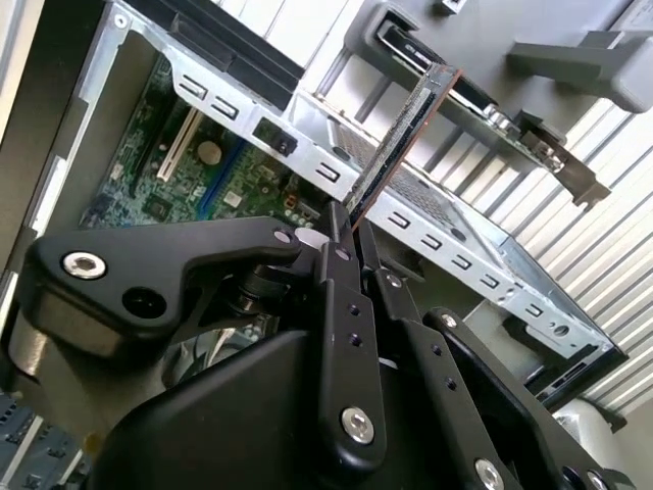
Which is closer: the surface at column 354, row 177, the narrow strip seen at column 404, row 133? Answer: From the camera's viewpoint, the closer of the surface at column 354, row 177 and the narrow strip seen at column 404, row 133 is the narrow strip seen at column 404, row 133.
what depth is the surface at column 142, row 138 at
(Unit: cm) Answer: From the viewpoint of this photo, the surface at column 142, row 138 is 33.4 centimetres away.
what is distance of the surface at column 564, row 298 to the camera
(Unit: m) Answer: The surface at column 564, row 298 lies at roughly 0.304 metres from the camera.
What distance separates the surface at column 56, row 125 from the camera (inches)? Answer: The camera sees the surface at column 56, row 125 at a depth of 7.1 inches.
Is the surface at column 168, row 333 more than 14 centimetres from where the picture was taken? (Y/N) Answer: N
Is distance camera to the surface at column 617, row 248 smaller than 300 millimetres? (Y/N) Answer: N
